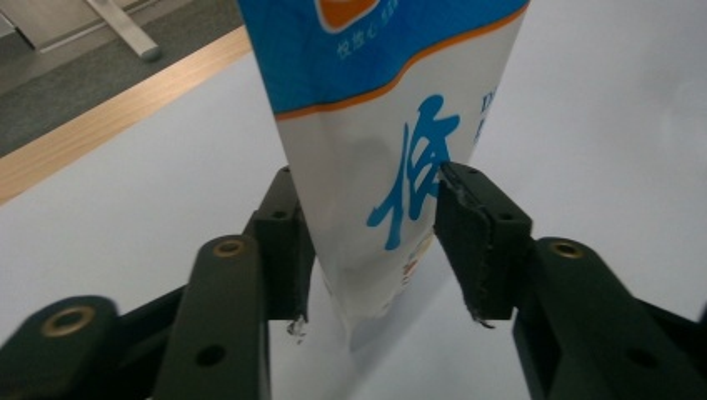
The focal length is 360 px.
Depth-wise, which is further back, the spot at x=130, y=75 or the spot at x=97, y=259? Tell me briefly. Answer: The farther one is the spot at x=130, y=75.
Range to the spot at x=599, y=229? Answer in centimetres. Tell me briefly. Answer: The depth is 21.5 centimetres.
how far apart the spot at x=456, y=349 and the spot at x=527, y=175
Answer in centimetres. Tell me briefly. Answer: I get 12.2 centimetres.
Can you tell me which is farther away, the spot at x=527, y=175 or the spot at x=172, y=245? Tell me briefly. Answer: The spot at x=527, y=175 is further away.
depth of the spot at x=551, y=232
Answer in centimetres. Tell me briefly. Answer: Around 21.3 centimetres.
